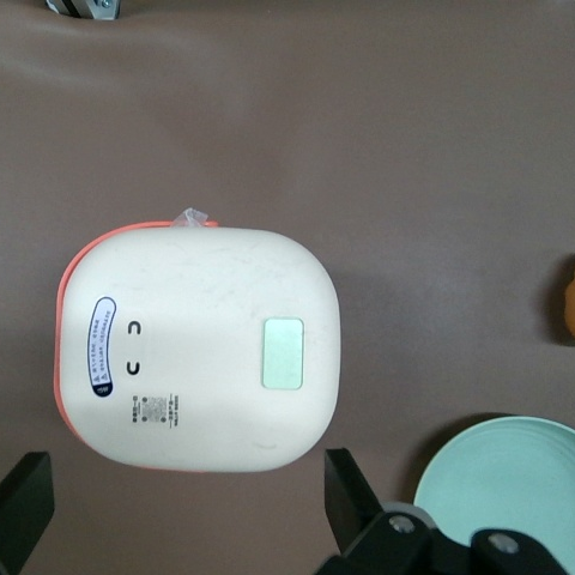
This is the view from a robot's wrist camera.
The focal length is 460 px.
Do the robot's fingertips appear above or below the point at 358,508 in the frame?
above
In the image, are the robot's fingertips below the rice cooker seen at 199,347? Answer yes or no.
yes
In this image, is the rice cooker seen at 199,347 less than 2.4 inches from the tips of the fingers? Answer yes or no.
no
